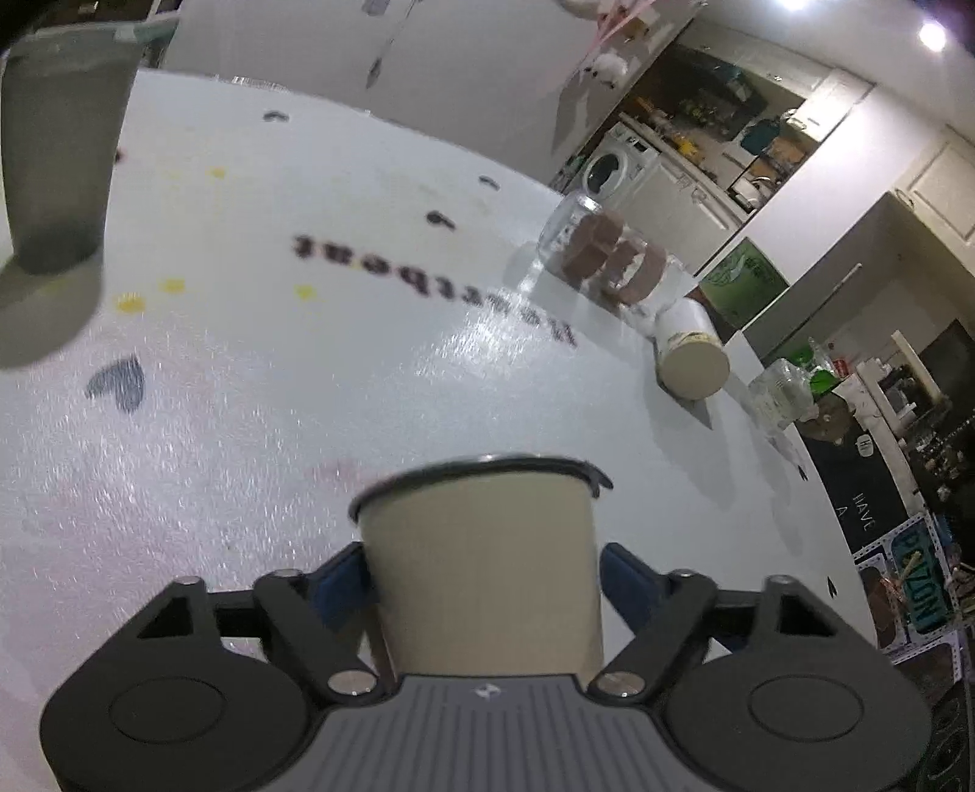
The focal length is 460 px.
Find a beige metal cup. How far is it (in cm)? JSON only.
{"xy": [479, 551], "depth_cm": 11.5}
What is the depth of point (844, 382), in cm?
130.4
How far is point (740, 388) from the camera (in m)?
0.516
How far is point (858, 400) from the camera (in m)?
1.238
